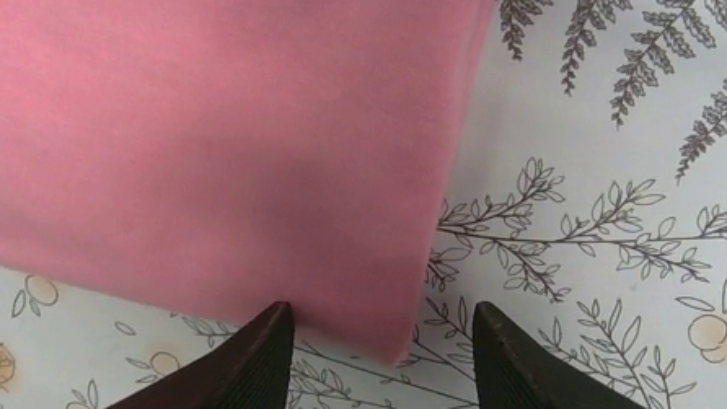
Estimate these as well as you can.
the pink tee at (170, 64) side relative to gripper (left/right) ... left
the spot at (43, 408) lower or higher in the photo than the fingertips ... lower
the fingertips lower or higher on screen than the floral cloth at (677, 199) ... lower
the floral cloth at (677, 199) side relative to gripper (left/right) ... right
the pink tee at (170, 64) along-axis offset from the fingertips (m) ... 0.028
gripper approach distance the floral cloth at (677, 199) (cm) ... 1.4
